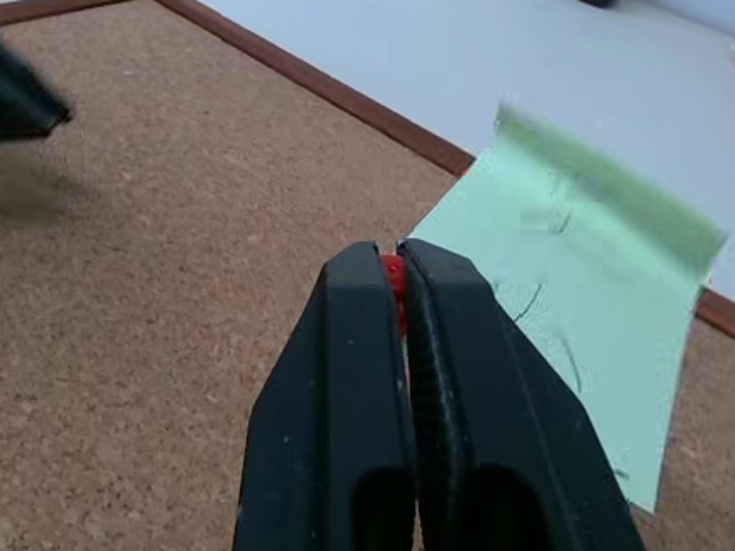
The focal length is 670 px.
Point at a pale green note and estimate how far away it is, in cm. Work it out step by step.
Pixel: (592, 257)
Endpoints: (444, 198), (679, 367)
Size in the image = √((679 − 444)² + (367 − 198)²) = 289 px
Actual size ≈ 5.5 cm
Distance = focal length × actual size / size in the image = 670 × 5.5 / 289 = 12.8 cm
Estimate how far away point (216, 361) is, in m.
0.18
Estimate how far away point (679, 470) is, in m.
0.18
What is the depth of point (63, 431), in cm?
15.9
